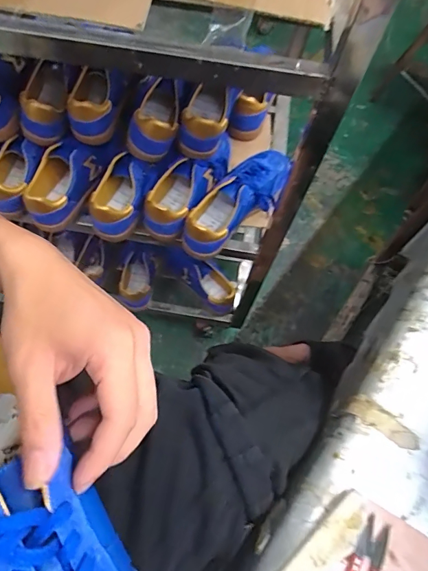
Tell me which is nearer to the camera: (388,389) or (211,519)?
(211,519)

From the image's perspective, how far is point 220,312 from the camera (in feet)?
3.417

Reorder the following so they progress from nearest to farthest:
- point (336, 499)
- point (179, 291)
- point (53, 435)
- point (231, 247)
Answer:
point (53, 435)
point (336, 499)
point (231, 247)
point (179, 291)

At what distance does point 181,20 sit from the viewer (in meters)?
0.445

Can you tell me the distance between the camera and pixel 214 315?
3.458ft

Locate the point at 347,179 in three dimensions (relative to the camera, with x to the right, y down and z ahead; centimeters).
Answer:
(49.1, -39.5, 150.8)

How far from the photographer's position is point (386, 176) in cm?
150.7

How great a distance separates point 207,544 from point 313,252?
1.079 m

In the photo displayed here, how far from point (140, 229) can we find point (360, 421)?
0.479m

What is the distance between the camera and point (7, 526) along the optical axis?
0.193 metres

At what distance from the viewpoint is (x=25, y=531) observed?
198 millimetres

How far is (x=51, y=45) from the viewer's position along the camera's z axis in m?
0.404

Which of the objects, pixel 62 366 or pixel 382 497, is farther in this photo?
pixel 382 497

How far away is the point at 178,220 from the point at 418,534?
498 millimetres

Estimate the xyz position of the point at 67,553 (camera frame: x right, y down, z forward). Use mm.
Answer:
(-75, 135, 206)

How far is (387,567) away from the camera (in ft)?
1.155

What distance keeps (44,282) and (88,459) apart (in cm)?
10.5

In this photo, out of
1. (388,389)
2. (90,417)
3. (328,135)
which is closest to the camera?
(90,417)

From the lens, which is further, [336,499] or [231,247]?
[231,247]

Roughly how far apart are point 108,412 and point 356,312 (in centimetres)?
99.0

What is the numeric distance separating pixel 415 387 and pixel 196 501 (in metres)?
0.243

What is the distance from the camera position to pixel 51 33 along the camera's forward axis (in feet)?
1.288

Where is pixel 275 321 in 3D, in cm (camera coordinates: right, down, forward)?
(17.9, 10.2, 120.9)
